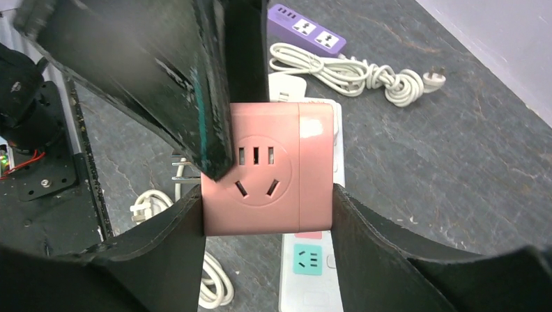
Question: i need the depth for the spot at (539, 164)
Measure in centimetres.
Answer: around 48.2 centimetres

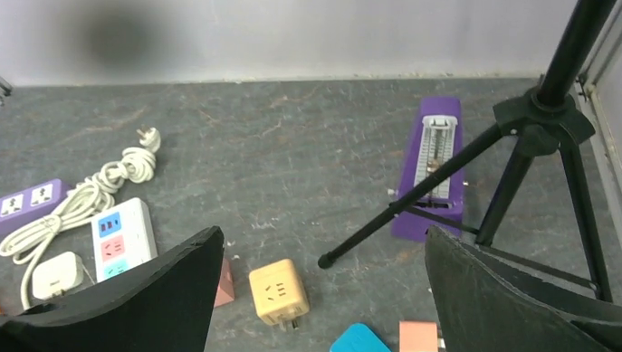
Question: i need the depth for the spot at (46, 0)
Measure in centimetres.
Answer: around 70.5 centimetres

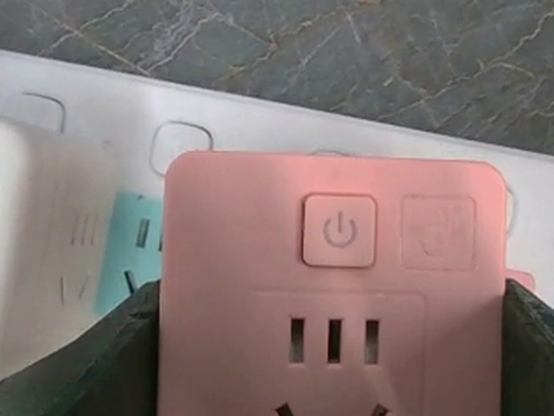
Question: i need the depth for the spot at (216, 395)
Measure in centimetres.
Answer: around 12.6 centimetres

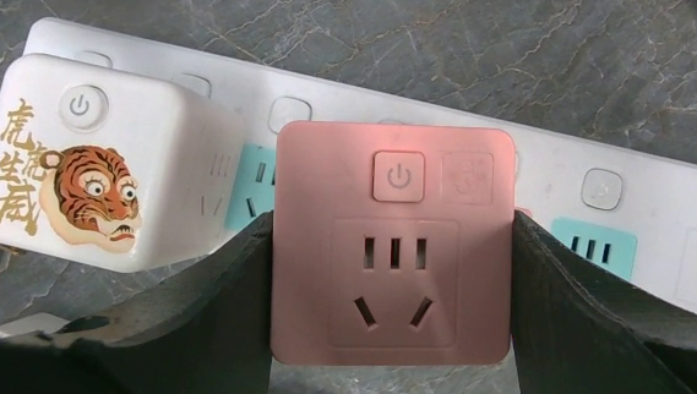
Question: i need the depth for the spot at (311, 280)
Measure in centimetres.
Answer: around 12.9 centimetres

